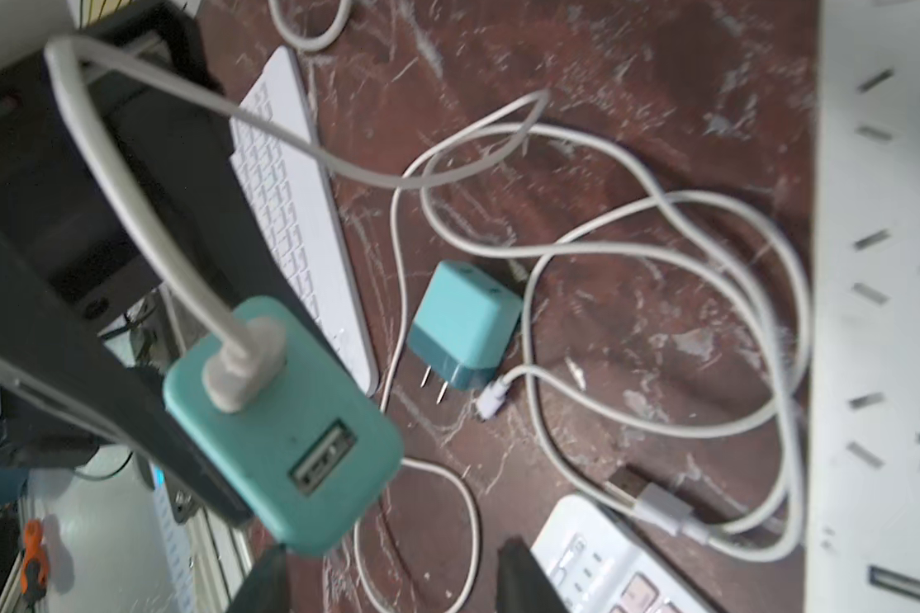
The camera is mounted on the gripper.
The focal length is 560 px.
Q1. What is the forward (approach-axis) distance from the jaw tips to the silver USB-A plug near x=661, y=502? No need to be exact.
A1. It's 8 centimeters.

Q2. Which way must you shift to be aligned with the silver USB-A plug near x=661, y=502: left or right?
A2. For the silver USB-A plug near x=661, y=502, it's right.

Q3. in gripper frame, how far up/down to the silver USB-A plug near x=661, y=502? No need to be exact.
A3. You'd move 8 centimeters down.

